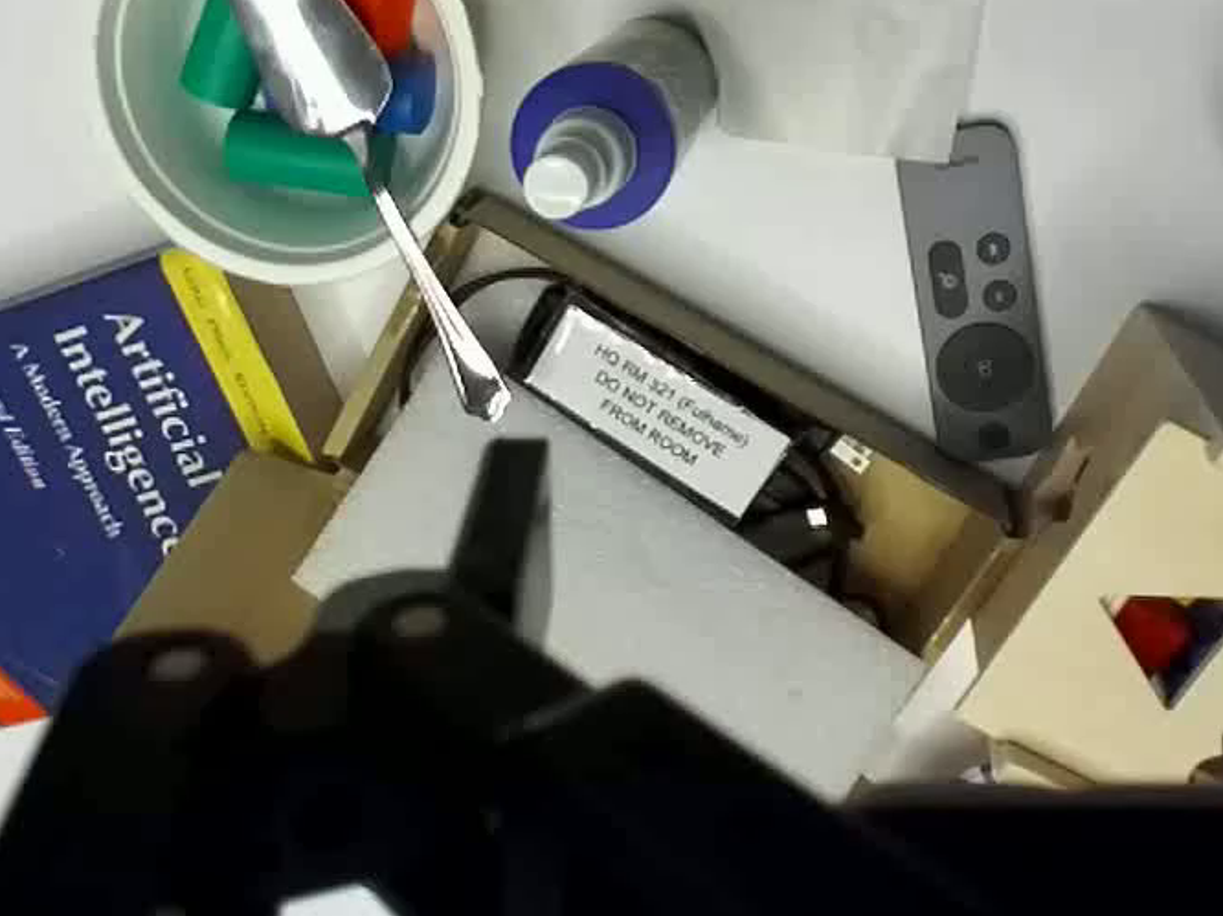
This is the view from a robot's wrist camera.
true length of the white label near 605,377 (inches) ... 4.0
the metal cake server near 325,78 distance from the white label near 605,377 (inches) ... 6.2
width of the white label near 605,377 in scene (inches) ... 1.5
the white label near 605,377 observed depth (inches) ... 21.2
